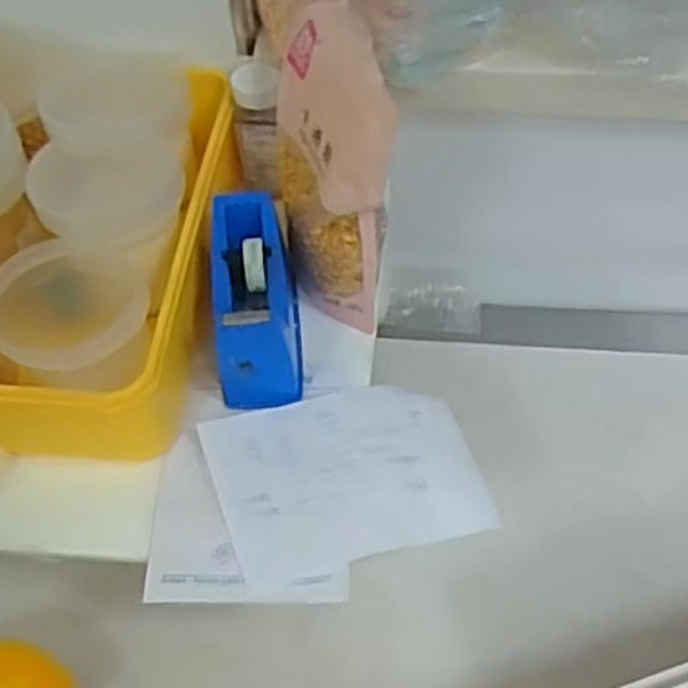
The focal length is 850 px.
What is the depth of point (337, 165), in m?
0.562
